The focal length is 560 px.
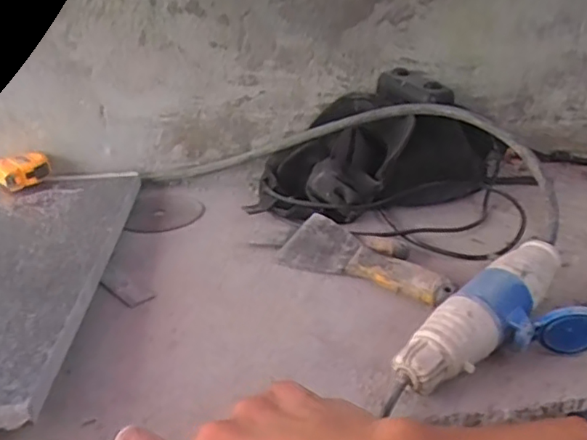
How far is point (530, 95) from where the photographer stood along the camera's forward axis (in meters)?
0.786

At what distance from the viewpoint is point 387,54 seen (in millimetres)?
750

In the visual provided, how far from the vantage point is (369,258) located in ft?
1.716

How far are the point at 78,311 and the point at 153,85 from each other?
37.3 cm

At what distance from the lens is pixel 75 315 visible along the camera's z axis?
0.426m

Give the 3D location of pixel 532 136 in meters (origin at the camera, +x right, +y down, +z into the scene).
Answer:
(0.350, -0.123, 0.811)

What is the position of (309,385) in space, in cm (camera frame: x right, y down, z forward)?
(1.1, 11.8, 39.9)

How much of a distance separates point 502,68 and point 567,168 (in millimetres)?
172

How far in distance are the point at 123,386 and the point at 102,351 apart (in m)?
0.050

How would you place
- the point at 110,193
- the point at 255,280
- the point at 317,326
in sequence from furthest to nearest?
the point at 110,193
the point at 255,280
the point at 317,326

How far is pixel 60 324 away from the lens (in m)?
0.407

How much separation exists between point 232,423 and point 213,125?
1.742 feet

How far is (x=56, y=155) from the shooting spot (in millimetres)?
736

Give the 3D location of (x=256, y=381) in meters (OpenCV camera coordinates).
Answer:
(-0.027, 0.117, 0.403)

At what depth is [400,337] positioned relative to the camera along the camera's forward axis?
0.452 m

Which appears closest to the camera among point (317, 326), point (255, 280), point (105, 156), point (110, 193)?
point (317, 326)

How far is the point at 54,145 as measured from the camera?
72.9 centimetres

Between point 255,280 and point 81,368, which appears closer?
point 81,368

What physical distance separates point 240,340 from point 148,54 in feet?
1.379

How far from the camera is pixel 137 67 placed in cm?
70.6

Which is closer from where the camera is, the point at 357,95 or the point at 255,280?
the point at 255,280

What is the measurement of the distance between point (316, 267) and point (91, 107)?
37.6cm

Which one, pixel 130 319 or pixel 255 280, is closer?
pixel 130 319
